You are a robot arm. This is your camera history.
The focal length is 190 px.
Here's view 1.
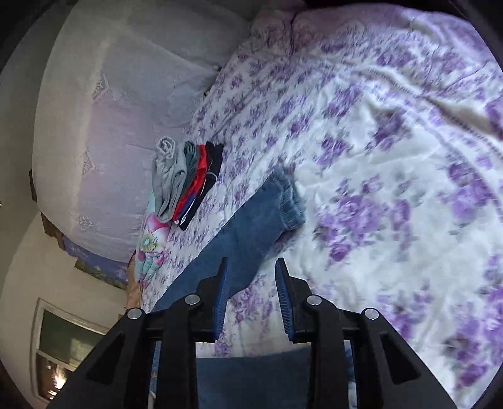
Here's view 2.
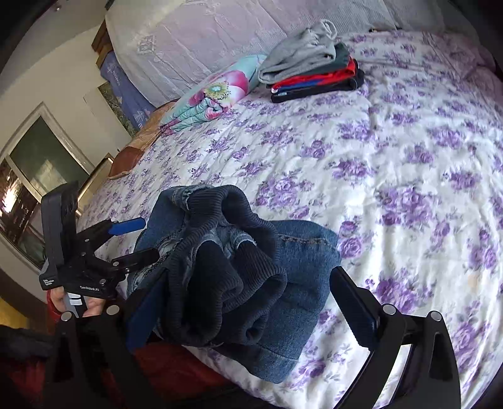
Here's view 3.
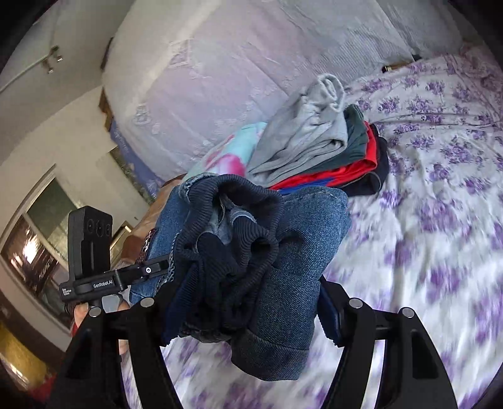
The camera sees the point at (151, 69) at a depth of 24.4 in.
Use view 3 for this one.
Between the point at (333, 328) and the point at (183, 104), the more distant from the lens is the point at (183, 104).
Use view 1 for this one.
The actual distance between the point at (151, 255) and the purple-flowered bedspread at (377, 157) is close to 31.4 in.
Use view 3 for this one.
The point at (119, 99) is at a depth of 31.5 in.
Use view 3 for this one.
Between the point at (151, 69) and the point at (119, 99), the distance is 14.8 in.
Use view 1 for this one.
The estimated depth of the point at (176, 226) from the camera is 29.3 in.
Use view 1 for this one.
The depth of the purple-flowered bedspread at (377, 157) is 5.8 in.
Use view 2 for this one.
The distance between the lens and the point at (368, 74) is 15.0 in.
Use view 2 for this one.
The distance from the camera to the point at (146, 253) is 6.9 in.
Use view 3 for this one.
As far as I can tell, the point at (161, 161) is 41.0 in from the camera.
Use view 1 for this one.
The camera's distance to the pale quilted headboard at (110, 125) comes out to 26.2 in.
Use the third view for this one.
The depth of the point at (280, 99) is 23.2 in.
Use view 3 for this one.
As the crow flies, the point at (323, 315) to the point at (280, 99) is 26.7 in.
